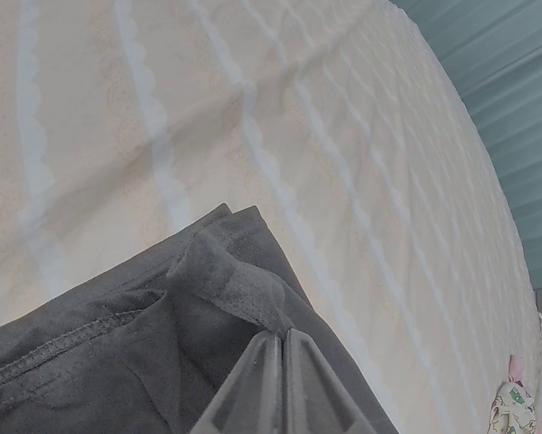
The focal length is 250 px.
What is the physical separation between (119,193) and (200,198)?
49 millimetres

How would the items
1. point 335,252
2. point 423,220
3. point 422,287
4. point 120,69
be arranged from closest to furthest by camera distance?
point 120,69, point 335,252, point 422,287, point 423,220

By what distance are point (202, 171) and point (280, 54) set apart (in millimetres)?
170

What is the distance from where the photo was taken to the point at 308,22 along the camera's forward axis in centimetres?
30.1

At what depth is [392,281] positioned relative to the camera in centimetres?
23.6

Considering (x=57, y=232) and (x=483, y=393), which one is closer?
(x=57, y=232)

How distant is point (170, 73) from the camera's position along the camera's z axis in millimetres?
166

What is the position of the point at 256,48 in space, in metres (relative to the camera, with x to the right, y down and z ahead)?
(-0.016, -0.168, 0.223)

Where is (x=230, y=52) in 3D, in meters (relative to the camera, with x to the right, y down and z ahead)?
(-0.038, -0.149, 0.203)

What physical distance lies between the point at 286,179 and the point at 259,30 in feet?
0.587

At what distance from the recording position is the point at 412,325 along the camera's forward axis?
237mm

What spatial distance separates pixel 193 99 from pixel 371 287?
0.708 ft

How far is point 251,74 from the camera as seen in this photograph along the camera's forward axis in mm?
207

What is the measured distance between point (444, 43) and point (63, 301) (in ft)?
5.595

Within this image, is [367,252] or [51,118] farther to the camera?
[367,252]

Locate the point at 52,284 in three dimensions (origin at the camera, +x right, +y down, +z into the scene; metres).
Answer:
(-0.108, 0.034, 0.101)

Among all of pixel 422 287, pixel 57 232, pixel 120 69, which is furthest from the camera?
pixel 422 287

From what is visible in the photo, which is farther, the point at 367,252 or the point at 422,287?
the point at 422,287

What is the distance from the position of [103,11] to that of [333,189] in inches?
9.83

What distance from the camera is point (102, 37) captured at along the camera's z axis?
14.1 cm

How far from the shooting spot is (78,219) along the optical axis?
11.5cm

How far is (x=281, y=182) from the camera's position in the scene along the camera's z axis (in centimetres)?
19.5

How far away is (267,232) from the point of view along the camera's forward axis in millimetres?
170
